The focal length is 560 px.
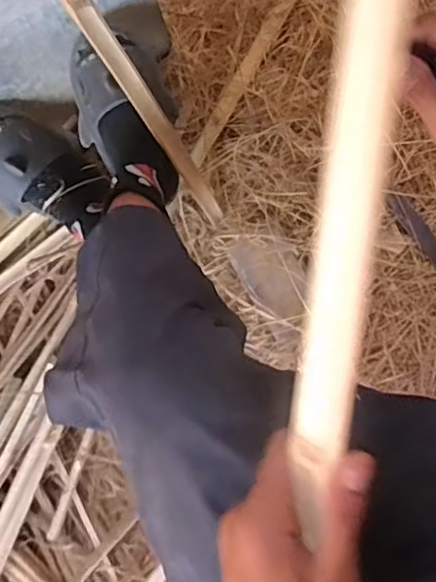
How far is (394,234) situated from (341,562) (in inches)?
26.34

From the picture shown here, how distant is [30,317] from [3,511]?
10.68 inches

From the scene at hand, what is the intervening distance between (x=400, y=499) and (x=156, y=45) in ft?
2.655

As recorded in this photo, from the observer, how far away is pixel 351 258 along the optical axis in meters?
0.279

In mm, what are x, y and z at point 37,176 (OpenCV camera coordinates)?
(-266, -178, 861)

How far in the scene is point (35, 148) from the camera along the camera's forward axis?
0.860m

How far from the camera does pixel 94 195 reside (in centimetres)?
84.2

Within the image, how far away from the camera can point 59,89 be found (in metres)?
0.904

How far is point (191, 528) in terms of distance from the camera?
44.3 cm

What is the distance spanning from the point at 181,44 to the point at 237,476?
2.791 feet

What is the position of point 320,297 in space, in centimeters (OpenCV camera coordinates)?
(5.5, 0.2, 29.7)

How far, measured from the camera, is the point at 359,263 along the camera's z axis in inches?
10.90

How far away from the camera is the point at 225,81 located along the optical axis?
3.147 feet

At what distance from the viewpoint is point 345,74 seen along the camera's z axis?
0.255 meters

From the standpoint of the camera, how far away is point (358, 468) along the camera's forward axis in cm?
29.8

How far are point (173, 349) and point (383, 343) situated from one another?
540 mm

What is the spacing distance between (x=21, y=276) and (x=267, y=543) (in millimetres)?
774

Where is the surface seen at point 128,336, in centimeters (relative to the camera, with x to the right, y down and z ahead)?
(-6.2, 2.7, 43.7)
